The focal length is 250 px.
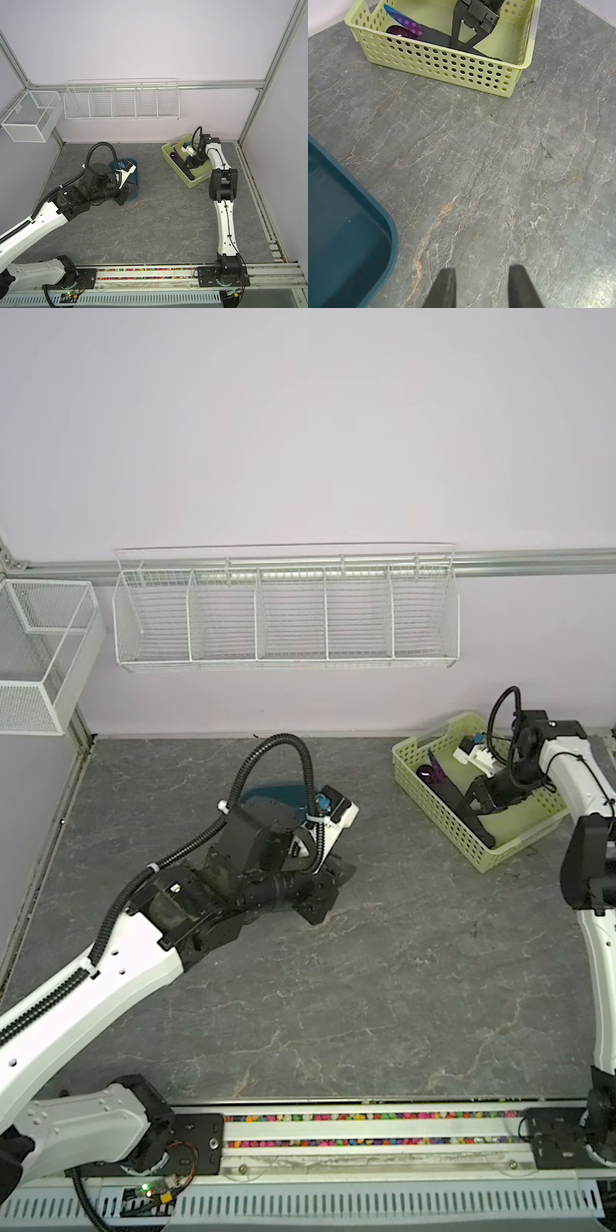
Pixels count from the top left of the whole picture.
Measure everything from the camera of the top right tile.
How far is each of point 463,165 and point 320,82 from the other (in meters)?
0.285

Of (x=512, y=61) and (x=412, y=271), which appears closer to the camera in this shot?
(x=412, y=271)

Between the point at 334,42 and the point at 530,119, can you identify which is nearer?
the point at 530,119

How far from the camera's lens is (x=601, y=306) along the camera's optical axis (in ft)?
1.053

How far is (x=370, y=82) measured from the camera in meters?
0.450

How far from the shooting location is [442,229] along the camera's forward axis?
0.354m

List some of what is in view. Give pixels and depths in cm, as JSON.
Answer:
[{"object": "pale yellow-green basket", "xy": [444, 61], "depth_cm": 40.6}]

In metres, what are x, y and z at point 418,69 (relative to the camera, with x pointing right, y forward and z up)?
(-0.075, 0.440, 0.139)

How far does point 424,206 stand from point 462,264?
8.8 centimetres

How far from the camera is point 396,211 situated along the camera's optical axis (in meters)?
0.362

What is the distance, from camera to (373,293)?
265 millimetres

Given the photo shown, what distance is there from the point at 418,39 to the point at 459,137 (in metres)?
0.184

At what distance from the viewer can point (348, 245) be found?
1.115 ft

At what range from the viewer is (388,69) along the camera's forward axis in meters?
0.462

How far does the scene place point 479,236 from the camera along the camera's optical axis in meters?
0.351

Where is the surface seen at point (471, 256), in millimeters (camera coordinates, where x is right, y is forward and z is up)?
(14, 341, -126)

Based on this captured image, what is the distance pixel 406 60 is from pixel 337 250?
284 millimetres

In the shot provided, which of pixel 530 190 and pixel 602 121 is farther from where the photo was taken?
pixel 602 121
